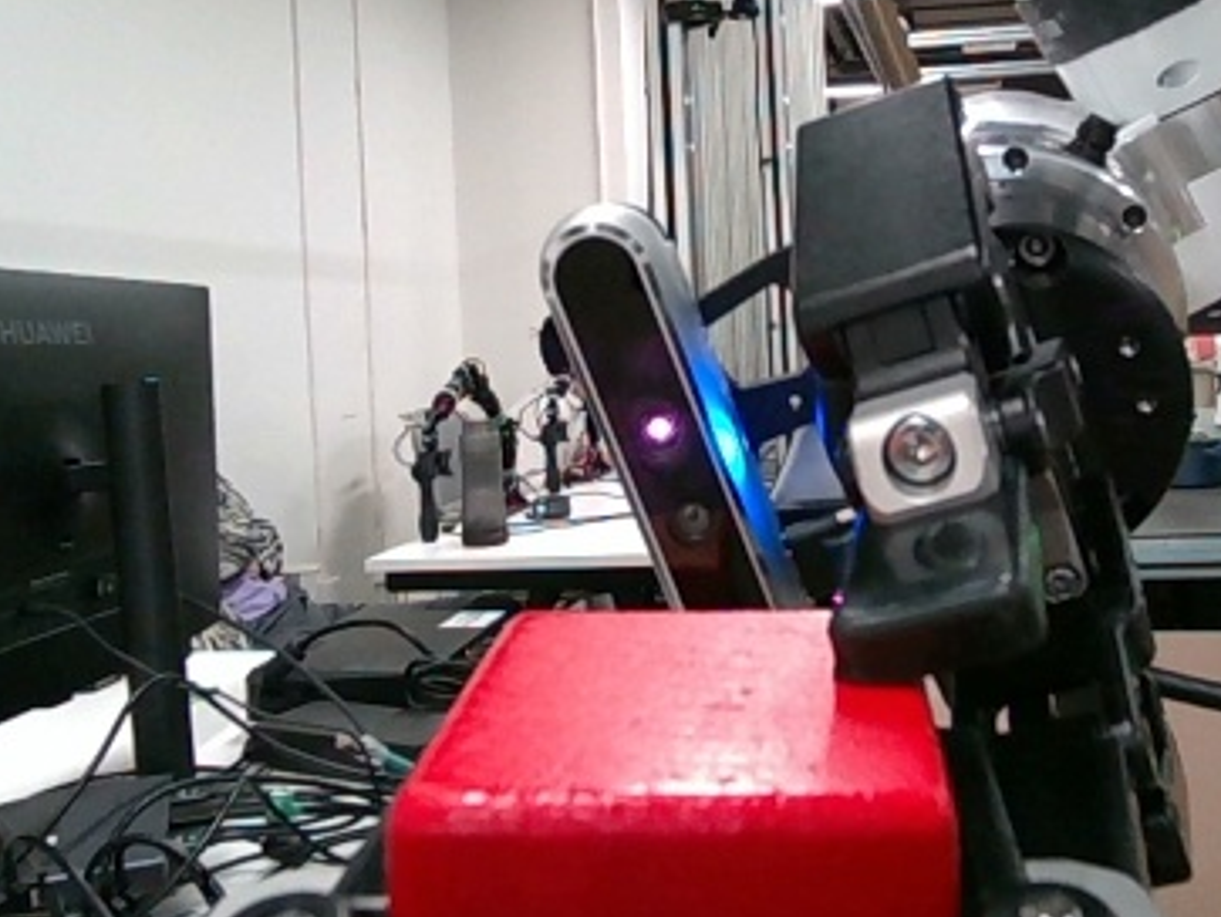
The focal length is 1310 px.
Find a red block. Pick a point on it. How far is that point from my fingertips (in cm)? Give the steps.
Where the fingertips would meet: pixel (701, 799), depth: about 16.4 cm
Red block: pixel (672, 847), depth: about 10.9 cm
Ahead = object depth - fingertip depth = 10.9 - 16.4 = -5.5 cm
Right of the fingertips: about 0.1 cm
Down from the fingertips: about -1.7 cm
Straight-line distance = sqrt(ahead^2 + right^2 + down^2) = sqrt((-5.5)^2 + 0.1^2 + (-1.7)^2) = 5.8 cm
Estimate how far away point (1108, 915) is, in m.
0.113
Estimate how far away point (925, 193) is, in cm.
19.0
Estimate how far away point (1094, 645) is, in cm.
20.4
